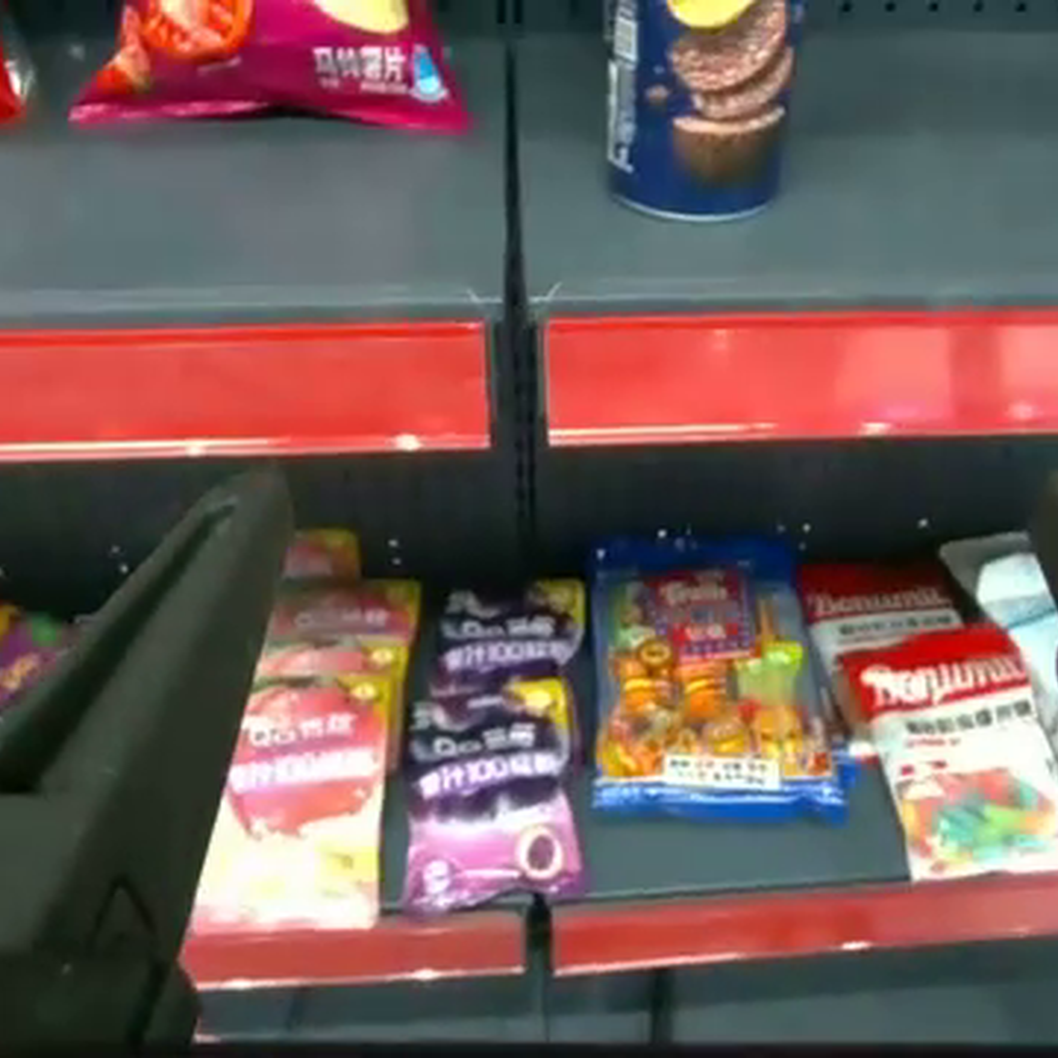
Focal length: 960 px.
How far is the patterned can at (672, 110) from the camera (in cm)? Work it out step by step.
Actual span ≈ 6.3 cm
Endpoints: (609, 110), (786, 110)
Span in pixels = 786 - 609 = 177 px
Distance from the camera = focal length * actual span / span in pixels = 960 * 6.3 / 177 = 34.2 cm
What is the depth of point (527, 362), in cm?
30.9
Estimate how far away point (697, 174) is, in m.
0.34
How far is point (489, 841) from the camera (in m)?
0.59
